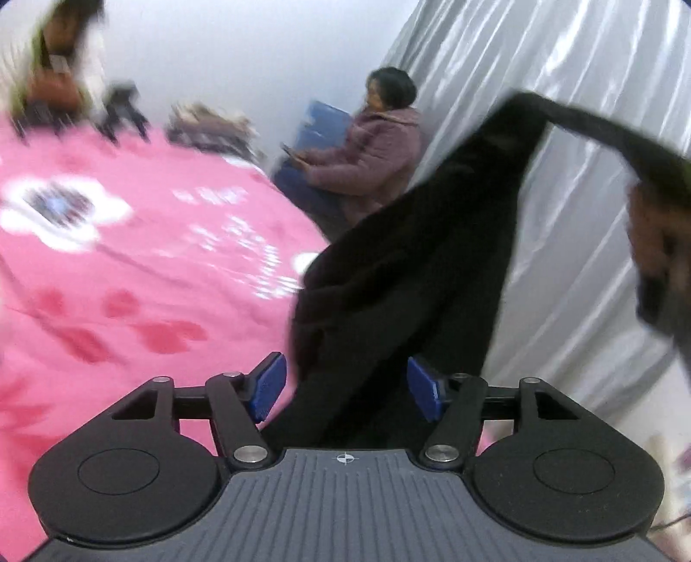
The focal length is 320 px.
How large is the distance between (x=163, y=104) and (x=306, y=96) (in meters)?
0.793

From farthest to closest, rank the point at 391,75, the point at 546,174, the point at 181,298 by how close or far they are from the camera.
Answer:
the point at 391,75 > the point at 546,174 > the point at 181,298

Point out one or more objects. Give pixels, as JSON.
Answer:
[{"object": "black garment", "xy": [410, 268]}]

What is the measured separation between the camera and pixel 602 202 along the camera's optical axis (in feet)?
2.661

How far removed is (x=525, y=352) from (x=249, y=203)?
1.012 m

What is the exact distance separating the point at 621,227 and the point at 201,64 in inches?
74.51

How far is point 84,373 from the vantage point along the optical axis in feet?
0.620

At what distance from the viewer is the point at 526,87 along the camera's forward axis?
3.312 ft

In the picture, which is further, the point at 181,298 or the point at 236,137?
the point at 236,137

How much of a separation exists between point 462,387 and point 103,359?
0.269m

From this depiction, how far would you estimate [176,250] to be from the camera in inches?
15.06

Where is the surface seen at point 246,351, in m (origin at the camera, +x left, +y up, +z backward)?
(0.100, -0.066, -0.306)

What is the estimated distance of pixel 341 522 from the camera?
0.043 meters

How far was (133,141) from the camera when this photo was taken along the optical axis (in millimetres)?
639

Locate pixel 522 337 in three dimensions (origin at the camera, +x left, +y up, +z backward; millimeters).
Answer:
(-629, -190, -1036)

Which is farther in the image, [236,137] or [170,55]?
[170,55]

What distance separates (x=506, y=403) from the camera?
8.7cm

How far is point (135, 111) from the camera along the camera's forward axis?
2.129 feet
